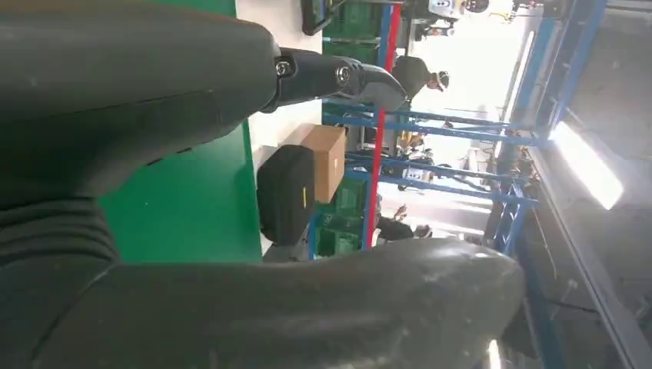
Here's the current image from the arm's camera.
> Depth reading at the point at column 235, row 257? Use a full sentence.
Looking through the camera, the point at column 235, row 257 is about 84.9 centimeters away.
